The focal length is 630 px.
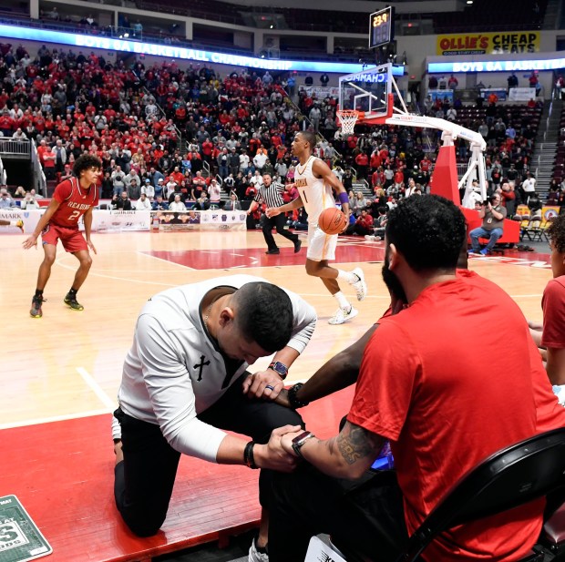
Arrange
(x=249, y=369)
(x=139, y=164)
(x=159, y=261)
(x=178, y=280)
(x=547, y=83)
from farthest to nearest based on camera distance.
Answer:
(x=547, y=83)
(x=139, y=164)
(x=159, y=261)
(x=178, y=280)
(x=249, y=369)

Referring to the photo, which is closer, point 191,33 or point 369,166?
point 369,166

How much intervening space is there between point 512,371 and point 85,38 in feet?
103

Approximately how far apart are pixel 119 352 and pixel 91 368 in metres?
0.47

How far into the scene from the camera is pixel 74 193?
6.58m

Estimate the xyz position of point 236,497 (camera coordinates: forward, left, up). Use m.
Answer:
(2.85, 0.21, -0.99)

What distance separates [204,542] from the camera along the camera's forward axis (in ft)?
8.46

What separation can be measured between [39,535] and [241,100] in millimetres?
29001

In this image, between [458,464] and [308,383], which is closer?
[458,464]

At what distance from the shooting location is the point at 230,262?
36.1ft

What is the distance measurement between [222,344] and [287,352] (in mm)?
680

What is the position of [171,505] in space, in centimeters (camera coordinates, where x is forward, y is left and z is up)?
(278, 49, -100)

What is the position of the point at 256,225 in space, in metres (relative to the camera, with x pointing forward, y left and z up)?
(19.31, 0.80, 1.72)

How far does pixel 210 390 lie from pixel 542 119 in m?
33.0

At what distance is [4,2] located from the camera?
2986cm

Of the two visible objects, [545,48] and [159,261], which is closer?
[159,261]

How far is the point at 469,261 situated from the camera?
11.9 metres

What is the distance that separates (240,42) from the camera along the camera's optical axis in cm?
3684

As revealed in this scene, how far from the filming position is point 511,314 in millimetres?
1694

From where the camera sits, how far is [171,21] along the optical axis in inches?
1356

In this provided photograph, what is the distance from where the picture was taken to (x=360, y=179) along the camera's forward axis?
25.1 metres

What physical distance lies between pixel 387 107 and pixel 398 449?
1334cm

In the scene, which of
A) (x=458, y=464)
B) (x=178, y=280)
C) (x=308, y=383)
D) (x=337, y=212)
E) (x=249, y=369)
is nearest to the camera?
(x=458, y=464)
